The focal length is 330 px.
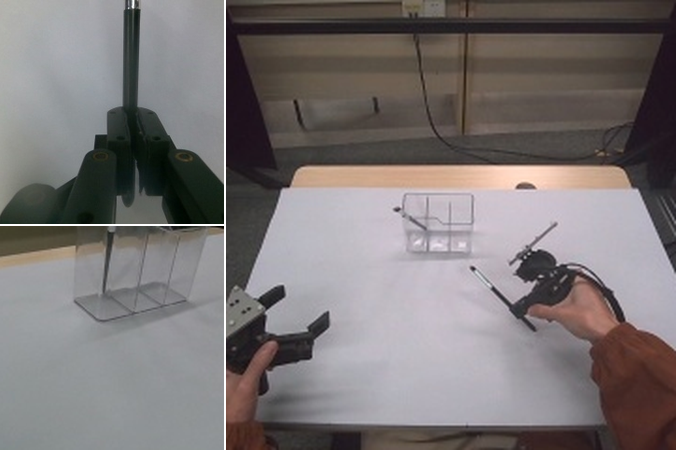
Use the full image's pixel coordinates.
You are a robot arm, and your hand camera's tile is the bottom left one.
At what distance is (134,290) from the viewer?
337mm

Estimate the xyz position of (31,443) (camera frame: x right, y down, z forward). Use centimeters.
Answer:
(-5.1, 6.7, 20.0)

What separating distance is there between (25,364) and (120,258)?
0.13 meters

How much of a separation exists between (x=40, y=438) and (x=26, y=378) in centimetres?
6.1

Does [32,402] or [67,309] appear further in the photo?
[67,309]

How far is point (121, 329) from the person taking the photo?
32.9cm

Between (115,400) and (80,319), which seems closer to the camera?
(115,400)

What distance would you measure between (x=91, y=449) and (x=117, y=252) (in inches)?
6.94

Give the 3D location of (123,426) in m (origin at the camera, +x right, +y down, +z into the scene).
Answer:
(0.007, 0.060, 0.222)

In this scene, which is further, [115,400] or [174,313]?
[174,313]

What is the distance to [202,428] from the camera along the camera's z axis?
9.11 inches

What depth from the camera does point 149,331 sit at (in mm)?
333

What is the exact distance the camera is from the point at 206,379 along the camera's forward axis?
10.95 inches

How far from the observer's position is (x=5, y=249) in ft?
5.16

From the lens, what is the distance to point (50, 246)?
174.3cm

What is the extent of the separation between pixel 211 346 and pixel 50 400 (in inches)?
6.57

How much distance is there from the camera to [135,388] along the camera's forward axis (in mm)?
257
